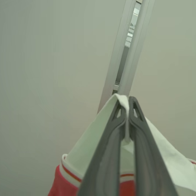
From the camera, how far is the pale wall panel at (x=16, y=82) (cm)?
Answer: 35.2 cm
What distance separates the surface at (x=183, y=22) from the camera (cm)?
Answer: 40.0 cm
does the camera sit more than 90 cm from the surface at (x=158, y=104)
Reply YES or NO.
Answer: NO
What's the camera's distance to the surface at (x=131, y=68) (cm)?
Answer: 39.7 cm
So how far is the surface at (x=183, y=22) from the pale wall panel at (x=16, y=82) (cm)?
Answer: 53.6 cm
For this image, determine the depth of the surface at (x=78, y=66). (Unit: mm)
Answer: 370 mm
